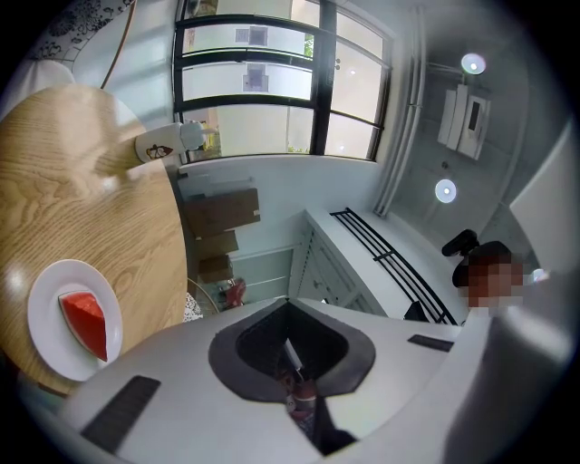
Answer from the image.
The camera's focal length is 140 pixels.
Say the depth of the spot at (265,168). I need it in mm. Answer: Around 2123 mm.
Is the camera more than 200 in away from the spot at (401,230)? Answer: Nope
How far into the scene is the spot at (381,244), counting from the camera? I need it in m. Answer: The camera is 2.433 m from the spot at (381,244).
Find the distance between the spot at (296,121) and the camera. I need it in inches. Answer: Maybe 81.7 in.
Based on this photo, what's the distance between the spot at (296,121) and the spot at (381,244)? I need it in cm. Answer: Somewhere around 283.6 cm.
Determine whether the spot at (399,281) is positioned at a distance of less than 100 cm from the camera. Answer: Nope
